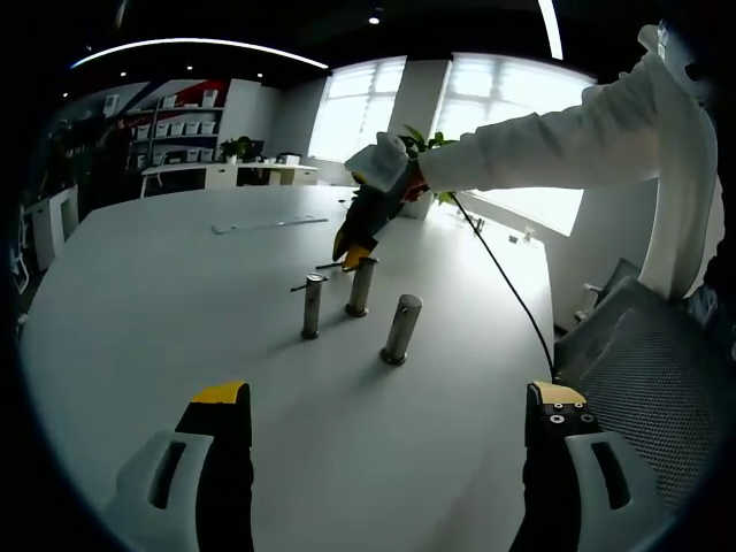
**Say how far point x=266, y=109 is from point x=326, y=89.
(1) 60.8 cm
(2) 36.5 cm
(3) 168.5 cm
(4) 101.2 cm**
(3)

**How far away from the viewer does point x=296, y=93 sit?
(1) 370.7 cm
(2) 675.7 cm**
(1)

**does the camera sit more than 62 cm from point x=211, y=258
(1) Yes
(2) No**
(2)

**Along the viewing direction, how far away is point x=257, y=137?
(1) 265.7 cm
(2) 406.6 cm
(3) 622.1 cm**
(2)

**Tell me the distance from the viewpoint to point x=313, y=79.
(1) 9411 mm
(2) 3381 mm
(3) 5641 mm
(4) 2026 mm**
(2)

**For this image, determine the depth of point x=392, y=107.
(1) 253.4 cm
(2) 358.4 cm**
(1)

